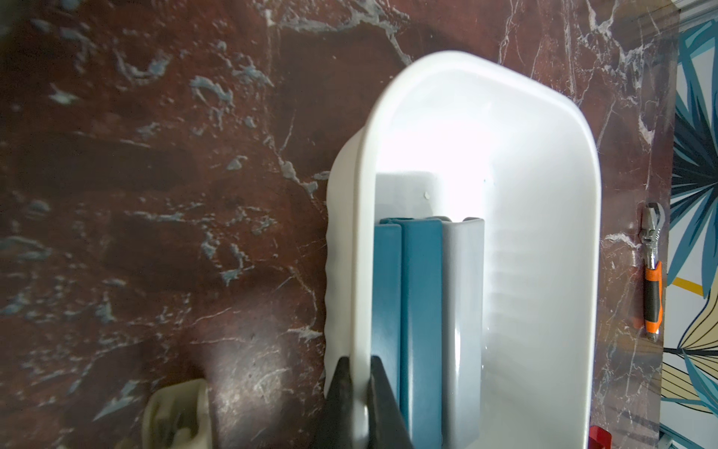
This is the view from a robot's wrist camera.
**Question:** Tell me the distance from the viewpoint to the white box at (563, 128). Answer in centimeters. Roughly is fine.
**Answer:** 14 cm.

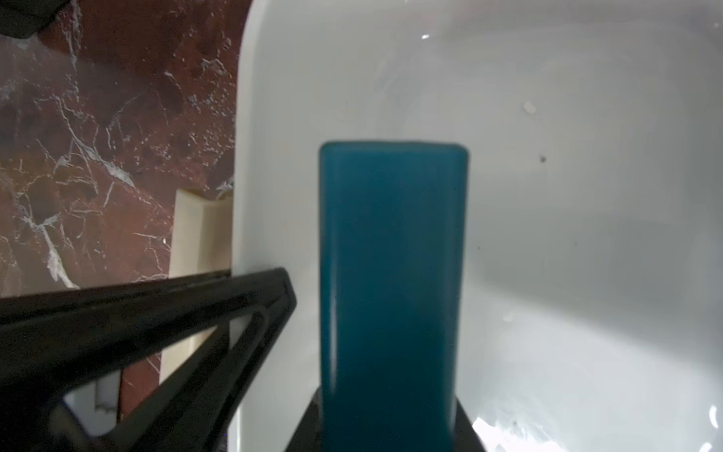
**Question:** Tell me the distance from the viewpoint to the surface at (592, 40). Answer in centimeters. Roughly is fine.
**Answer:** 11 cm.

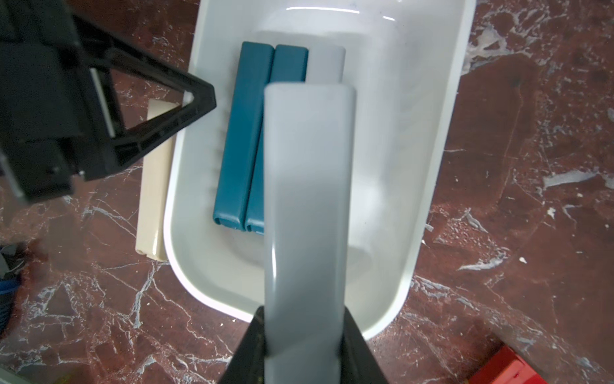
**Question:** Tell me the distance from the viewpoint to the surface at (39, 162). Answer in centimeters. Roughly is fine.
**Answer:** 7 cm.

